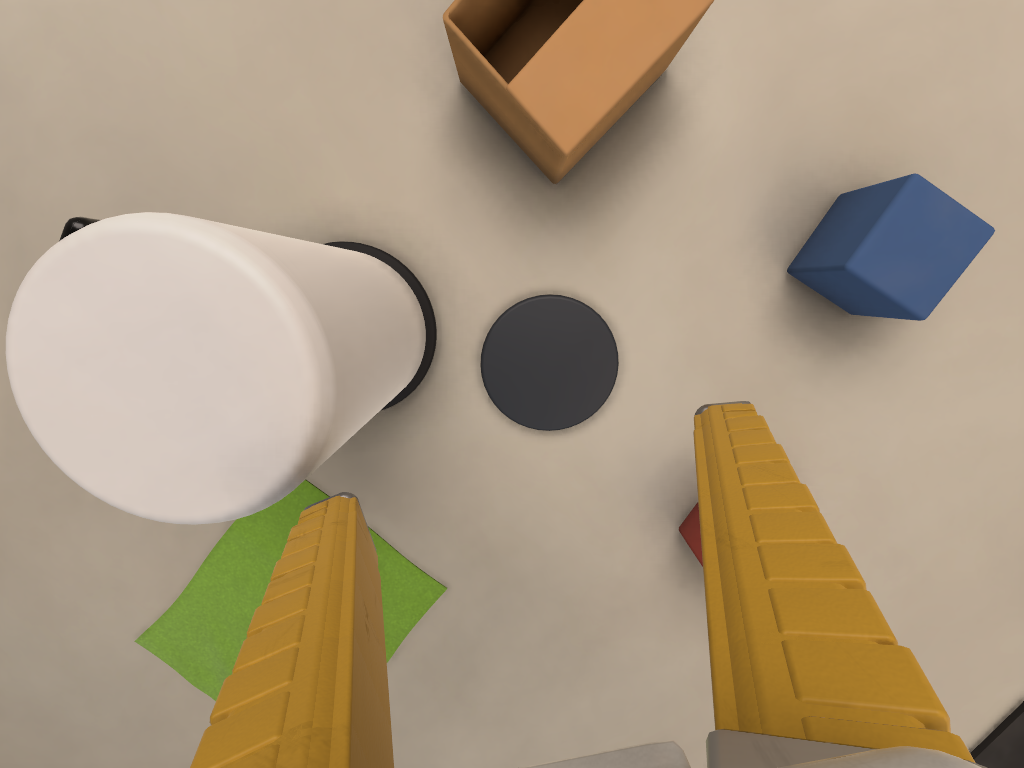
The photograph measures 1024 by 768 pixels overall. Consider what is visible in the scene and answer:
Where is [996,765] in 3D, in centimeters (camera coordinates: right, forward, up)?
(42.8, 39.5, -33.7)

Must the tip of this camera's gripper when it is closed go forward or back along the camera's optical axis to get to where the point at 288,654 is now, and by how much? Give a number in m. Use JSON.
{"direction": "back", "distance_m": 0.081}

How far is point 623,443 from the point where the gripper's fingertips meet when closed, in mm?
192

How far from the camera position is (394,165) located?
11.78 inches

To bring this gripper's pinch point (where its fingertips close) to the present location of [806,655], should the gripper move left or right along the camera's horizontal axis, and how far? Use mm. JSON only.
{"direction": "right", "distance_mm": 32}

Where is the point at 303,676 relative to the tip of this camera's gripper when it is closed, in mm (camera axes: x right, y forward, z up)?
(-42, -87, -14)

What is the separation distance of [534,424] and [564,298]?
9.4 centimetres

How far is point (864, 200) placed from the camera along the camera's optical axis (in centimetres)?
27.0

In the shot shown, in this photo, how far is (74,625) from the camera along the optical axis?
37.9 cm

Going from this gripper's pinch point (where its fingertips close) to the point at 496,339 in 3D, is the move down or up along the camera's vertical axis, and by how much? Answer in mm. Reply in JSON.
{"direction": "up", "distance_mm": 68}

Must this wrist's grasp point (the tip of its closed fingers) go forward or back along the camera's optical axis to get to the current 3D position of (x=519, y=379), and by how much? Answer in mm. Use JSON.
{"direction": "forward", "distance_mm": 159}

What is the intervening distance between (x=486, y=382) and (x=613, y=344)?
95 mm

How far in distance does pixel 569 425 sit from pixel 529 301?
95 mm

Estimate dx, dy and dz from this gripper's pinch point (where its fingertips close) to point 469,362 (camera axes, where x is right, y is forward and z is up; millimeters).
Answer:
(-37, 163, 52)

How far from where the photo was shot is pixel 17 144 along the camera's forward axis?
0.980ft

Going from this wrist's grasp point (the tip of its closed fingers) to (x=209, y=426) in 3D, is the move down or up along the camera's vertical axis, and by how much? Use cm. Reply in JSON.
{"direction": "up", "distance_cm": 2.2}

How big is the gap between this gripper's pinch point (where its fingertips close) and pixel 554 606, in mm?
256

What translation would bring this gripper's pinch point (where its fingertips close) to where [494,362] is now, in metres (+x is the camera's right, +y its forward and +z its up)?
(-0.019, 0.157, 0.052)

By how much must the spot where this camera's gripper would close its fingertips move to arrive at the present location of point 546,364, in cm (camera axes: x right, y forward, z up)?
(1.9, 15.7, 5.1)

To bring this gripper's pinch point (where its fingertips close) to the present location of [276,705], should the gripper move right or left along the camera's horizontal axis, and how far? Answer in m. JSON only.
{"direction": "left", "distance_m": 0.044}
